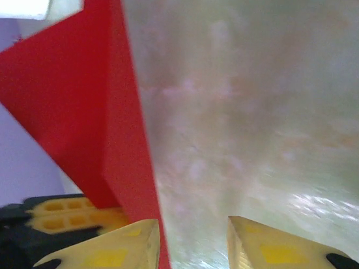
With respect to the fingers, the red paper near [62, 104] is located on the left.
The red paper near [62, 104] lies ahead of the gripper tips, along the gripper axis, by 5.6 centimeters.
